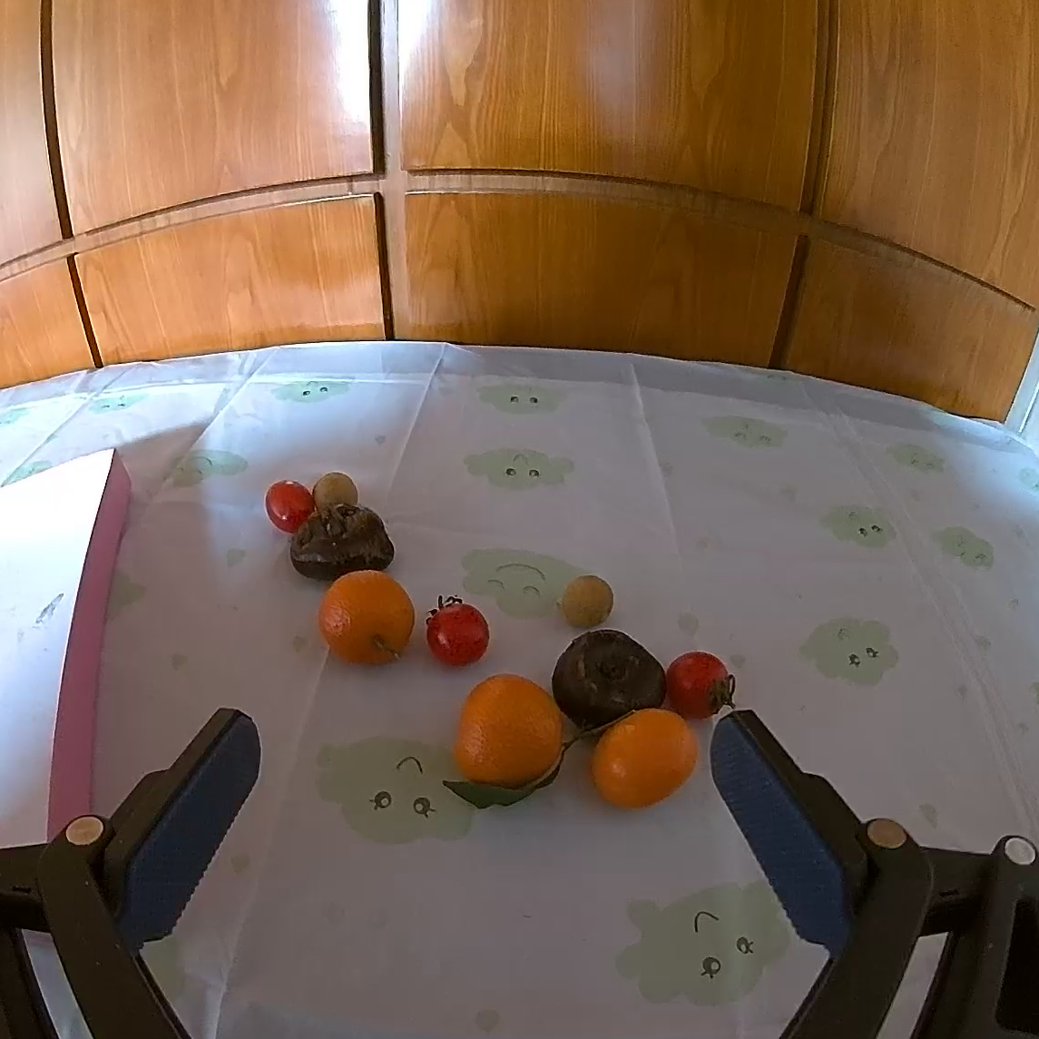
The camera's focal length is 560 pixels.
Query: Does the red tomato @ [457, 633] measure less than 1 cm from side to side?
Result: no
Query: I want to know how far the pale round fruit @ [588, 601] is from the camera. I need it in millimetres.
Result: roughly 245 mm
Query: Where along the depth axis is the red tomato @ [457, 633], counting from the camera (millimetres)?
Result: roughly 229 mm
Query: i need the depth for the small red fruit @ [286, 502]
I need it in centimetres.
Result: roughly 29.0 cm
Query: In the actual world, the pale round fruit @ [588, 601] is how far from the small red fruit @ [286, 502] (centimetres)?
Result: roughly 16.7 cm
